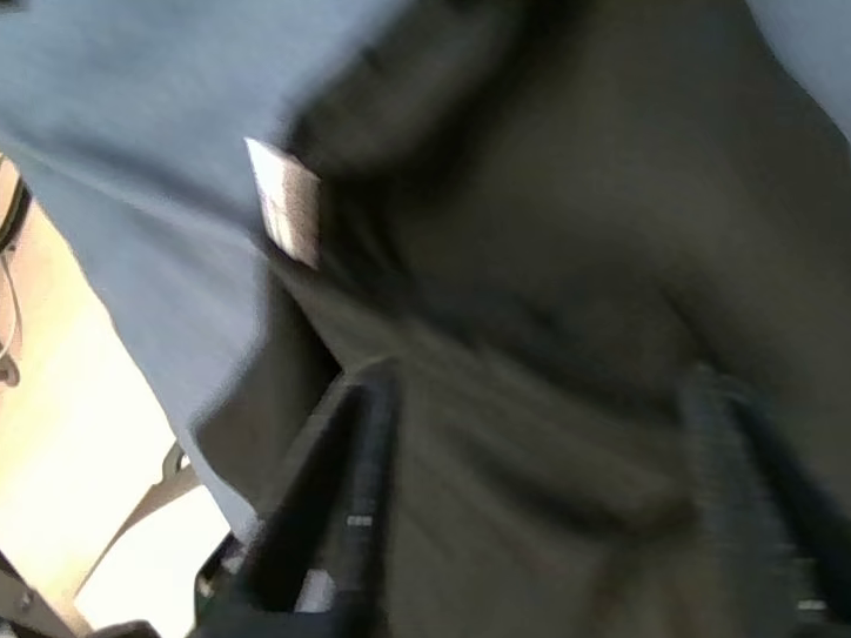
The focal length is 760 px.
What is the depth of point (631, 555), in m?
0.219
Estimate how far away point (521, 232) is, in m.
0.223
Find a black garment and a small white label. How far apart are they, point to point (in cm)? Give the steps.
Black garment: at (591, 227), depth ≈ 21.3 cm
Small white label: at (288, 182), depth ≈ 22.8 cm
Offset across the image ≈ 9.0 cm
Depth offset = 22.8 − 21.3 = 1.5 cm
Distance = √(offset across the image² + depth offset²) = √(9.0² + 1.5²) = 9.1 cm
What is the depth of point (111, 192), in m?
0.309
